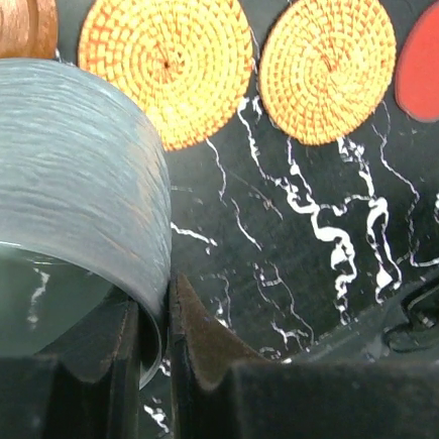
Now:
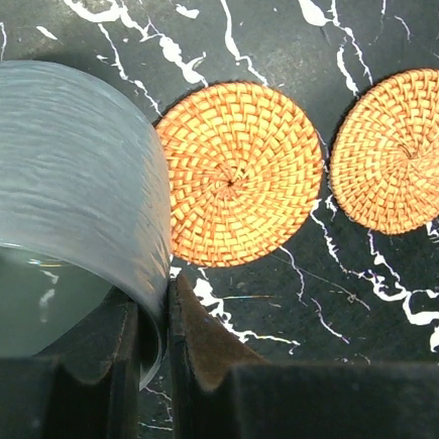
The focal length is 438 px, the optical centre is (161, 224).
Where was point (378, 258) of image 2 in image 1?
[294, 168]
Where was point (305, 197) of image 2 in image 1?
[234, 92]
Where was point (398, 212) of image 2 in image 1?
[315, 123]
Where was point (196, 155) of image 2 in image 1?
[137, 30]
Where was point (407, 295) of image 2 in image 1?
[316, 209]
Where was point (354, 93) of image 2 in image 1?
out of view
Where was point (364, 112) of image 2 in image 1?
[295, 17]
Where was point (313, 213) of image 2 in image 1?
[240, 112]
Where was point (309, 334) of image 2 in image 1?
[226, 235]
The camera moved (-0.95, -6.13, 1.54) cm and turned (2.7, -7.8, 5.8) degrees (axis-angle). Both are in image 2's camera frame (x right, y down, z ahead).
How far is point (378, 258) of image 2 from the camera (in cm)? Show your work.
Same point in image 1: (294, 168)
Lens distortion: small
Corrected for the turn = (294, 168) rotated by (-2.7, 7.8, -5.8) degrees = (356, 170)
Disparity in y = 170 − 258 = -88 px
Pixels from centre = 170 − 224 = -54 px
Depth = (focal length × move down − pixels from centre × move ahead) ÷ disparity = (438 × (-6.13) − (-54) × 1.54) ÷ (-88) = (-2684.94 − (-83.16)) ÷ (-88) = -2601.78 ÷ (-88) = 29.6 cm
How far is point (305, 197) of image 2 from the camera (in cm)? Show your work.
Same point in image 1: (234, 92)
Lens distortion: small
Corrected for the turn = (234, 92) rotated by (-2.7, 7.8, -5.8) degrees = (282, 101)
Disparity in y = 101 − 197 = -96 px
Pixels from centre = 101 − 224 = -123 px
Depth = (focal length × move down − pixels from centre × move ahead) ÷ disparity = (438 × (-6.13) − (-123) × 1.54) ÷ (-96) = (-2684.94 − (-189.42)) ÷ (-96) = -2495.52 ÷ (-96) = 26.0 cm
